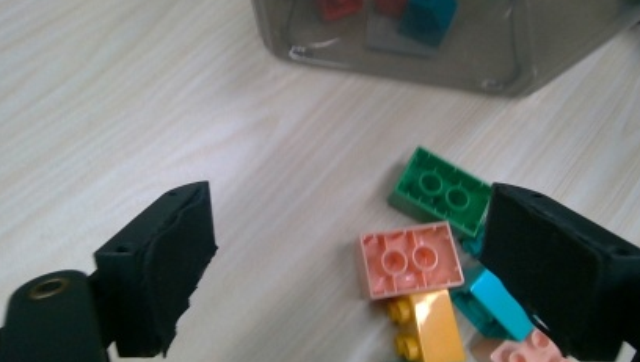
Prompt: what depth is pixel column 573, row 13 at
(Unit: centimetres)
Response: 15.9 cm.

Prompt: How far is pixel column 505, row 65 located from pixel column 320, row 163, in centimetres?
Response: 15.5 cm.

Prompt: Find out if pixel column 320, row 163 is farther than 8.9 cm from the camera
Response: Yes.

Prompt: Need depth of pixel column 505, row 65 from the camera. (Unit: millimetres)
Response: 244 mm.

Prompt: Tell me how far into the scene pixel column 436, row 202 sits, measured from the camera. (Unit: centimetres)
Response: 19.2 cm.

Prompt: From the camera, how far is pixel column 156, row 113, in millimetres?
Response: 217 mm.

